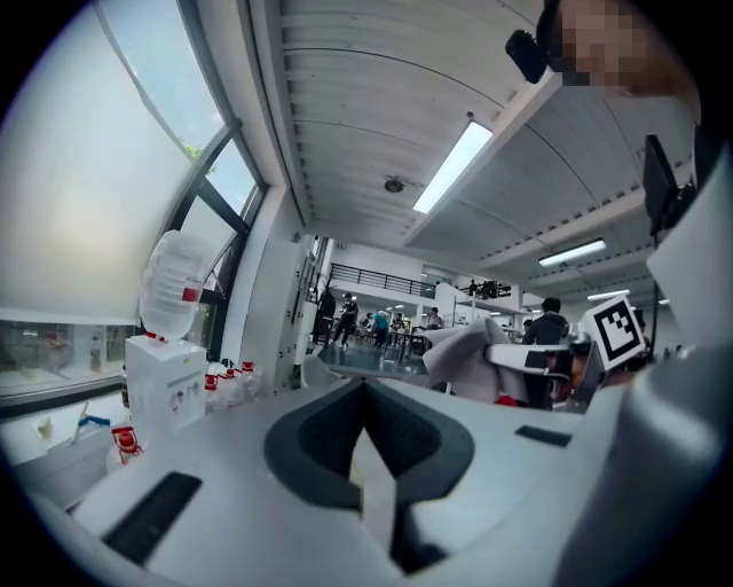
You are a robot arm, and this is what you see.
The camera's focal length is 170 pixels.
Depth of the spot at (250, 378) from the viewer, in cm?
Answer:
135.5 centimetres.
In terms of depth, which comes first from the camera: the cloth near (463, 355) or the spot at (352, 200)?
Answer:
That would be the cloth near (463, 355).
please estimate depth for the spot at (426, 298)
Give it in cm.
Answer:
About 391.4 centimetres from the camera.
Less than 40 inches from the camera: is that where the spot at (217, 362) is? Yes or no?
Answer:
no
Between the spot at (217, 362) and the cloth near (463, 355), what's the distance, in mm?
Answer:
About 2139 millimetres apart.
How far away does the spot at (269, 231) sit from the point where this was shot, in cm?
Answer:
Looks like 175.9 centimetres.
